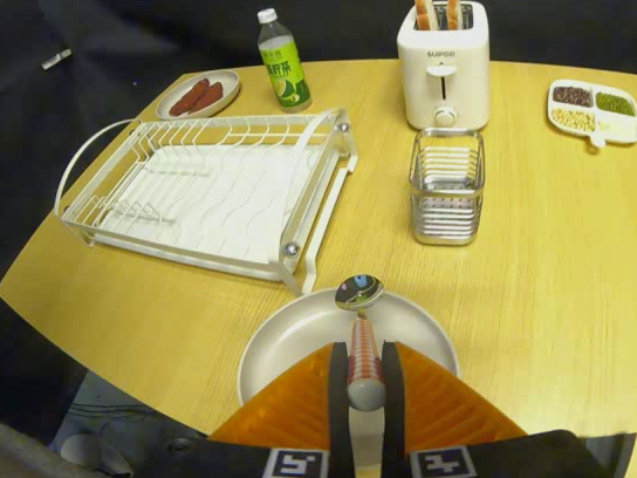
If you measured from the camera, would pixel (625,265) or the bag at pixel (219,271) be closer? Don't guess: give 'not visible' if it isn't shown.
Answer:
not visible
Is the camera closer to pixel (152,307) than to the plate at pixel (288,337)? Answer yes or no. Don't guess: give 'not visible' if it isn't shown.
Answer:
no
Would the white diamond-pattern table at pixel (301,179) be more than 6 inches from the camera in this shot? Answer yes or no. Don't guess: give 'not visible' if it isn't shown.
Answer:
not visible
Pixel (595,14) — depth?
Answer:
It's 20.8 inches away.
